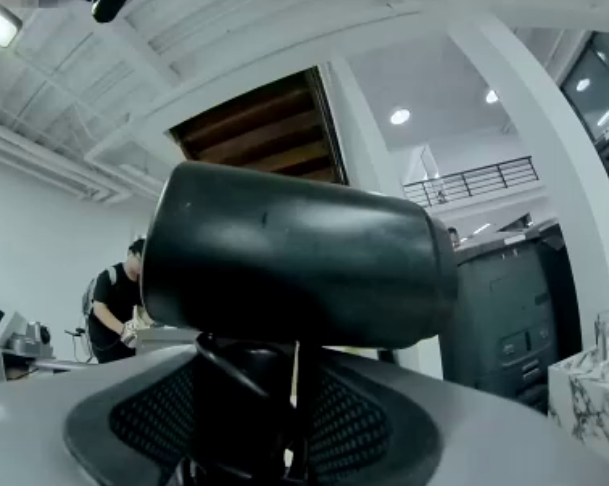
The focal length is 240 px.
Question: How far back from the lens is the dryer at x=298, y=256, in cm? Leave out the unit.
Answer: 7.7

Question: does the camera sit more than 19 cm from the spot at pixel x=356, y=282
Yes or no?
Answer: No.

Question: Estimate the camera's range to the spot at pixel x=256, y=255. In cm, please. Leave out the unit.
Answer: 7.4

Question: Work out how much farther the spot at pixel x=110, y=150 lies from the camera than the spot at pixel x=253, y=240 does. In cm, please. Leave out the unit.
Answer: 160.2

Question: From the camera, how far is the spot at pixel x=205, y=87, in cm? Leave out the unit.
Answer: 138.4

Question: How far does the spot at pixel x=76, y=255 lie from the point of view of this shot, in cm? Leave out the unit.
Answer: 191.6

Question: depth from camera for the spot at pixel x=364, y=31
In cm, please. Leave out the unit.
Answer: 122.1

